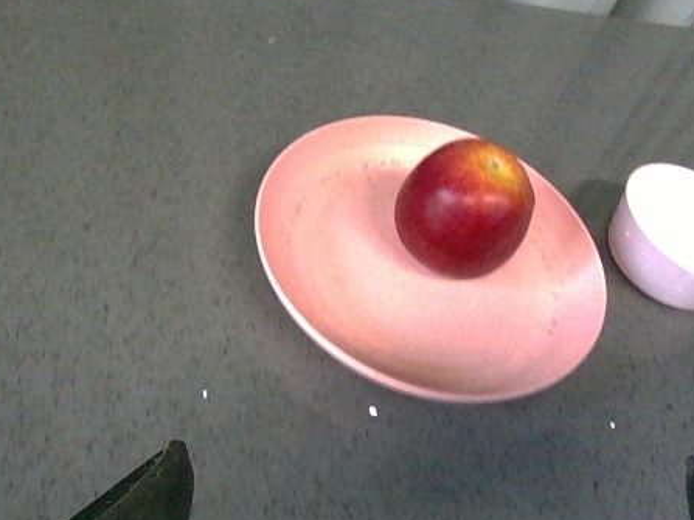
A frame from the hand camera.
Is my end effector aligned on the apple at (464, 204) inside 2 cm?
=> No
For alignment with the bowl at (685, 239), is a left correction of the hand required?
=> No
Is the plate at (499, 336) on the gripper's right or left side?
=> Right
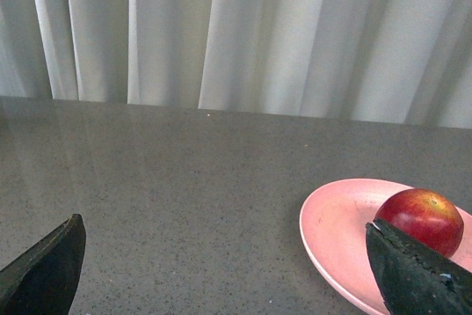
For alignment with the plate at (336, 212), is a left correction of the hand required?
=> No
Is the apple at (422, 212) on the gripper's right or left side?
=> Right
